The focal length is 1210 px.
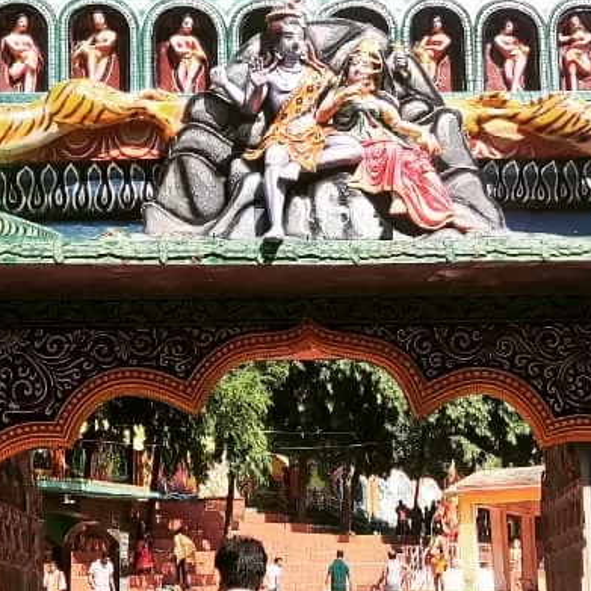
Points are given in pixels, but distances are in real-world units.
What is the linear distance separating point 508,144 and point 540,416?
5.44ft

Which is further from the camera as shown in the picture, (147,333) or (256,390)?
(256,390)

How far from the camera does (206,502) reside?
1382 inches

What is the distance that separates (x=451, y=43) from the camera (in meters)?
7.93

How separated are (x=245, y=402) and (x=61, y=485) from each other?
409 centimetres

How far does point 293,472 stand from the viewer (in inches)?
1574

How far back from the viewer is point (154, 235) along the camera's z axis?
6711 mm

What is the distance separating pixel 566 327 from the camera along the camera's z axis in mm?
6918

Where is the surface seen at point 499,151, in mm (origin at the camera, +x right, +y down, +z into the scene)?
(1216, -853, 7295)

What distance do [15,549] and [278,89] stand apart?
10.7 feet

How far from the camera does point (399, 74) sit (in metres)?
7.13

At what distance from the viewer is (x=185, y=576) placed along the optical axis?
2755cm

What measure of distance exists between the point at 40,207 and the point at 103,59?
113cm

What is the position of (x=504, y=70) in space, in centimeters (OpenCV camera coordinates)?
(134, -144, 789)

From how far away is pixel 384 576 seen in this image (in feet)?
89.8

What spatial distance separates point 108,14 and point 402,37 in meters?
1.89

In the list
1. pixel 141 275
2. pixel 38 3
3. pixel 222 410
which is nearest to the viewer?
pixel 141 275

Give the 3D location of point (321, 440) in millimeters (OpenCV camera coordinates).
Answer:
(612, 3477, 28901)

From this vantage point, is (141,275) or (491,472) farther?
(491,472)

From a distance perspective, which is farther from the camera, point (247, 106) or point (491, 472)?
point (491, 472)

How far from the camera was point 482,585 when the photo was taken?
100 ft

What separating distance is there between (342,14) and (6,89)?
2.18 meters

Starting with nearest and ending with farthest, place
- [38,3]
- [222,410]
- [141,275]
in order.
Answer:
[141,275] < [38,3] < [222,410]
